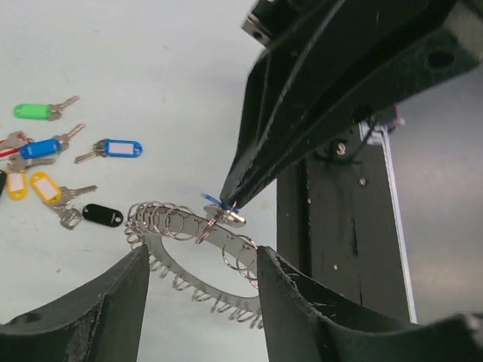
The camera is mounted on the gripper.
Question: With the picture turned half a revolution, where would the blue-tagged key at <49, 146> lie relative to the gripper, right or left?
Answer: right

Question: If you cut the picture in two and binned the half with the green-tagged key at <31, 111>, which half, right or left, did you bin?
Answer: left

